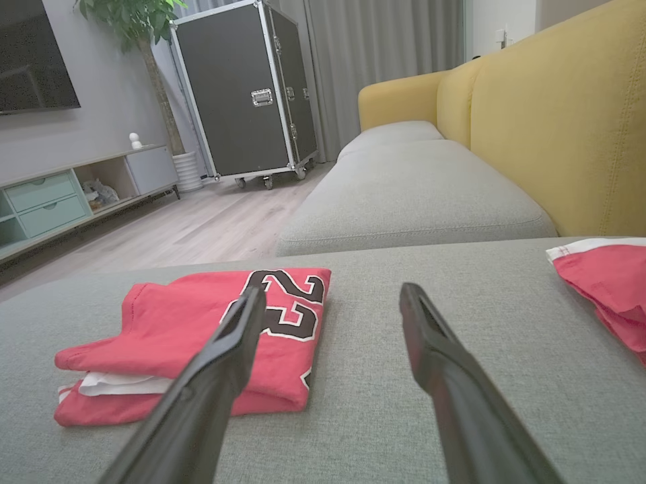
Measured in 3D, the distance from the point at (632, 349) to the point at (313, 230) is 0.53 meters.
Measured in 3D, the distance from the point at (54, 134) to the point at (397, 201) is 2.72 meters.
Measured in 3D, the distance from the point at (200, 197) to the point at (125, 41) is 1.56 meters.
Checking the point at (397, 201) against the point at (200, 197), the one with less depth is the point at (397, 201).
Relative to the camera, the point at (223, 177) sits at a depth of 2.85 meters.
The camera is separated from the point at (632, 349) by 0.20 meters.
